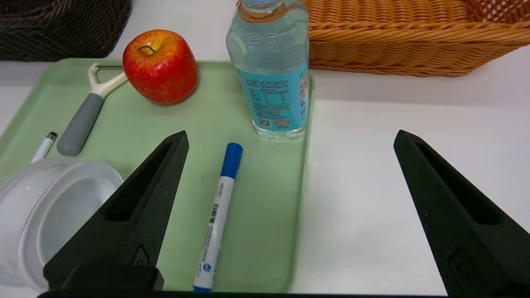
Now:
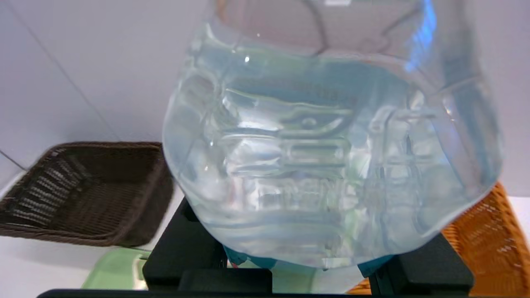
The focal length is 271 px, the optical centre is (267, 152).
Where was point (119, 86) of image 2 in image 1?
out of view
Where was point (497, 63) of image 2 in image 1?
out of view
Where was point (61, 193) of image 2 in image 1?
out of view
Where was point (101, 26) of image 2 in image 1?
out of view
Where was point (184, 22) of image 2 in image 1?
out of view
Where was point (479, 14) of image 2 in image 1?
out of view
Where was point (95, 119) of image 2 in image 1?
out of view
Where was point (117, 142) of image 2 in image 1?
out of view
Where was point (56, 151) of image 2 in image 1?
out of view
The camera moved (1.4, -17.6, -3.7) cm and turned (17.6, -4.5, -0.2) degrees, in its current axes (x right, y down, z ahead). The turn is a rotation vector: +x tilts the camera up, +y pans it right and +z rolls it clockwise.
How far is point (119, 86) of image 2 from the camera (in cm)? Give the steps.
Same point in image 1: out of view, so can't triangulate
Depth by eye ~ 43.6 cm
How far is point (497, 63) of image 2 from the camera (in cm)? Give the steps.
Same point in image 1: out of view, so can't triangulate
Depth by eye ~ 29.4 cm
